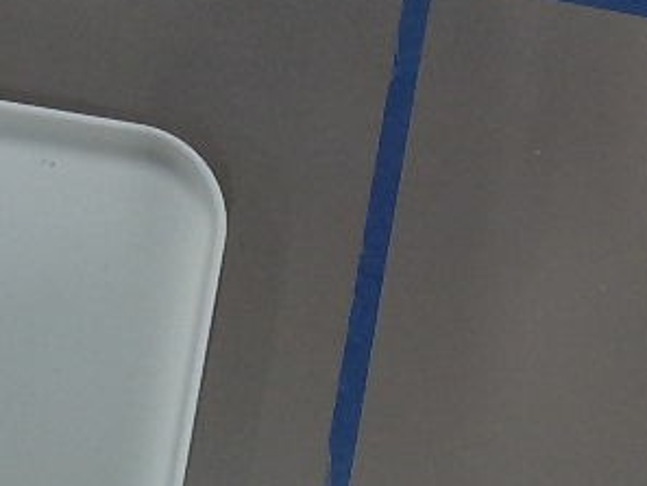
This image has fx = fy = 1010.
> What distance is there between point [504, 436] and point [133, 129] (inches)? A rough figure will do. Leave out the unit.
7
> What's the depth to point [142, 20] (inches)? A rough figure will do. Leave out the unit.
14
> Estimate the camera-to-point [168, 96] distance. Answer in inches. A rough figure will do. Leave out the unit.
14
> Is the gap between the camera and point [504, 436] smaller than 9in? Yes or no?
No.
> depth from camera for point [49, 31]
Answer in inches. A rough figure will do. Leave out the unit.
14
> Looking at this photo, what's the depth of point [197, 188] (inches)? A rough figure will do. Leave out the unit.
14
